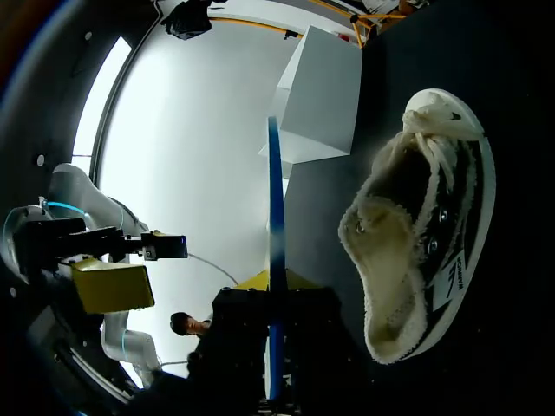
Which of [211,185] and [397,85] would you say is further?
[211,185]

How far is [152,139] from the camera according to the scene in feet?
4.120

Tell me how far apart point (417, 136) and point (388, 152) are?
0.029m

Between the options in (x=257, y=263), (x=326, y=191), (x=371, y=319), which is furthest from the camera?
(x=257, y=263)

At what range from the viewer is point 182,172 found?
1382 millimetres

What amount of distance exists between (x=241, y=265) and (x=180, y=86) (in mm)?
1790

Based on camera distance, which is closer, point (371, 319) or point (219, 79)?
point (371, 319)

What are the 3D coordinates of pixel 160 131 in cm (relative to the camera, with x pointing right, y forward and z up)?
(-103.1, 126.3, 65.9)

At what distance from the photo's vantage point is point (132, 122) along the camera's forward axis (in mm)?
1170

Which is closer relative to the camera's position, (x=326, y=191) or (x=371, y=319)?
(x=371, y=319)

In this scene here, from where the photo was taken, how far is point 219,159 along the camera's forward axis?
1431 millimetres

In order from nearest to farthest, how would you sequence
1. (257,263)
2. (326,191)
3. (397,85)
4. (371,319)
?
(371,319), (397,85), (326,191), (257,263)

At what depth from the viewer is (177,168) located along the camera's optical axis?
136.5cm

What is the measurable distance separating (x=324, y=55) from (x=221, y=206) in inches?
55.53

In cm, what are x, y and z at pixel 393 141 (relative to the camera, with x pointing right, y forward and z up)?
(8.7, 11.3, 4.9)

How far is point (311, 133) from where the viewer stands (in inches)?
11.61

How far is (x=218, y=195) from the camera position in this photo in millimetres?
1490

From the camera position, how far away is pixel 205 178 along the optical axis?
1.439 meters

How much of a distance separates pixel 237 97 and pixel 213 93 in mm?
217

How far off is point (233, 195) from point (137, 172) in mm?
957

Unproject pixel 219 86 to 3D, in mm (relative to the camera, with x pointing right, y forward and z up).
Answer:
(-512, 1287, 1050)

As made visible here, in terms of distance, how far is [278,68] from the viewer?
1.335 m

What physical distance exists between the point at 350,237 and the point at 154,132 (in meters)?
1.745
